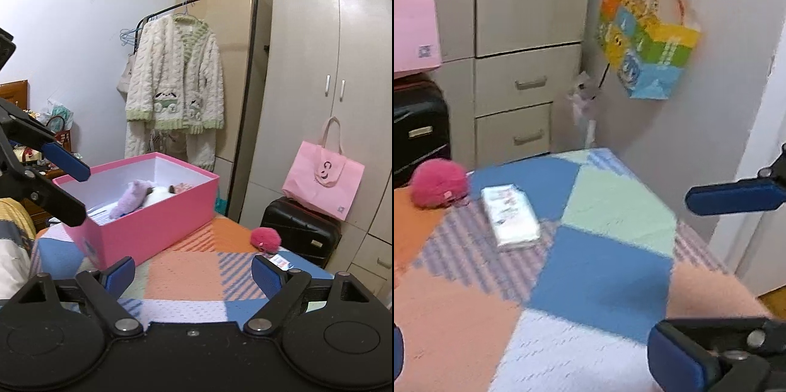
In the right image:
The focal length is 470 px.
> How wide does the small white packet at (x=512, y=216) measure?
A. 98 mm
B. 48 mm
B
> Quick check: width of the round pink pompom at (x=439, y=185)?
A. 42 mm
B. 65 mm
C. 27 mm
B
